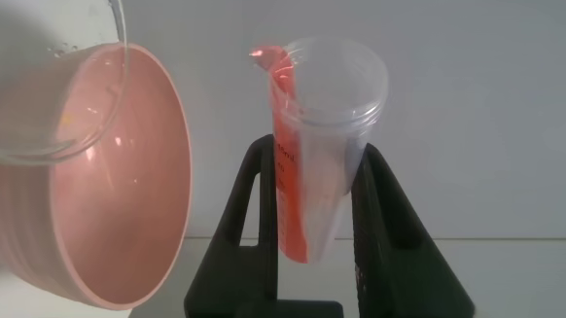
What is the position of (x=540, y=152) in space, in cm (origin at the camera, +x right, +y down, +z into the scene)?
(27.3, -0.7, 32.9)

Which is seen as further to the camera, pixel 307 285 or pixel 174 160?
pixel 307 285

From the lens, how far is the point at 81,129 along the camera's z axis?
21.2 centimetres

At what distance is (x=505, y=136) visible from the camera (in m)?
0.321

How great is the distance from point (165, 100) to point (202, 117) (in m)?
0.085

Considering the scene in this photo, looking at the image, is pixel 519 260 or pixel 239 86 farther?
pixel 519 260

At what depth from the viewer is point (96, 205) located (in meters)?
0.225

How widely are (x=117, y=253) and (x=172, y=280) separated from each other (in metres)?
0.257

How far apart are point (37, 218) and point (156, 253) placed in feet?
0.357

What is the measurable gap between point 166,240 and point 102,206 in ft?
0.170

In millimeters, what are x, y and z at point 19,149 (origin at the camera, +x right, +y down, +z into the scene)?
(-103, -4, 123)

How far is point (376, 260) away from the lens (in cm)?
7.8

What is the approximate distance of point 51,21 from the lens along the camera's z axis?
208 millimetres

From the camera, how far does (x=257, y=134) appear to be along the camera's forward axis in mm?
325

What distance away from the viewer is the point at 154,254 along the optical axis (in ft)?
0.721

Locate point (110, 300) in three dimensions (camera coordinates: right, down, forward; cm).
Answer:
(-8.8, 7.2, 16.0)

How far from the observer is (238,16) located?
0.882 feet

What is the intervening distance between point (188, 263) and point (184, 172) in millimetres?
221

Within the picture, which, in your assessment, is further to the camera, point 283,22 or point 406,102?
point 406,102

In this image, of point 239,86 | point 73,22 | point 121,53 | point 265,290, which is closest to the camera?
point 265,290

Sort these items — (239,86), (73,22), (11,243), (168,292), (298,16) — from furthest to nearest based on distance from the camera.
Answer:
(168,292)
(239,86)
(298,16)
(73,22)
(11,243)

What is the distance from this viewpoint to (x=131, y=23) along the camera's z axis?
273 mm

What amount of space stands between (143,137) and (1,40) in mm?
96
